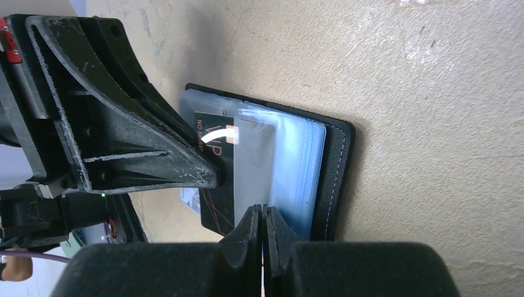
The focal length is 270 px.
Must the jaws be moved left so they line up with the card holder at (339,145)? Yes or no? no
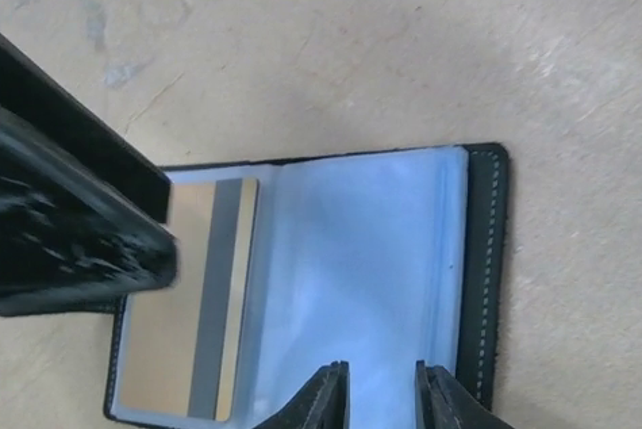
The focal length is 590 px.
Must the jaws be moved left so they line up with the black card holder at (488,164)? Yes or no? no
